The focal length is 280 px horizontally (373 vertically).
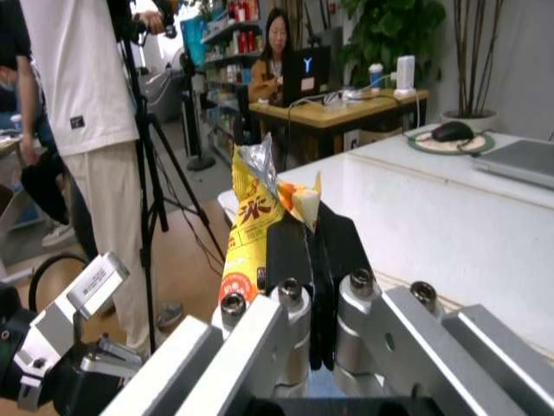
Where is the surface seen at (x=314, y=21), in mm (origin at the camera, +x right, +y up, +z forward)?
(495, 1745, 3434)

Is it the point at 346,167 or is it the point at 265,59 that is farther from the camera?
the point at 265,59

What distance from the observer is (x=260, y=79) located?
7.194ft

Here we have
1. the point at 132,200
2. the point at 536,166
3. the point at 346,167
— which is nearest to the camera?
the point at 536,166

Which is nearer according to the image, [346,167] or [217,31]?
[346,167]

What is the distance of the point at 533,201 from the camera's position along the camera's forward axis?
1.617ft

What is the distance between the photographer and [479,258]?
39.7 cm

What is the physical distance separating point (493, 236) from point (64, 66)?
1226mm

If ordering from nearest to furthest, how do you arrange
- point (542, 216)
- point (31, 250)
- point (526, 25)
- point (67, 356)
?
point (67, 356)
point (542, 216)
point (526, 25)
point (31, 250)

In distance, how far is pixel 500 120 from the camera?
7.104 ft

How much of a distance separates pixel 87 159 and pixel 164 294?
39.84 inches

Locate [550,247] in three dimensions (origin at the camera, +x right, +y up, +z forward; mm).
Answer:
(394, -39, 396)

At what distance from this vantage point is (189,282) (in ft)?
6.216

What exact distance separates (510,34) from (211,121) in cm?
354.0

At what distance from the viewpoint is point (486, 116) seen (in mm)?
2098

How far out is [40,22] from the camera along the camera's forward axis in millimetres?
889

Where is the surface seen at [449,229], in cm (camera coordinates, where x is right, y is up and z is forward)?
(29.4, -2.3, 46.7)

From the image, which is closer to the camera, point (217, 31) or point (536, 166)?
point (536, 166)

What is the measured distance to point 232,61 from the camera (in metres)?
3.312

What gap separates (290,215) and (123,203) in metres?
1.122

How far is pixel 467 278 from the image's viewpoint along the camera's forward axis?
14.57 inches

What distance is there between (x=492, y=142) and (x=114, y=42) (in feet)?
3.957

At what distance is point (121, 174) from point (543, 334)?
1.163m
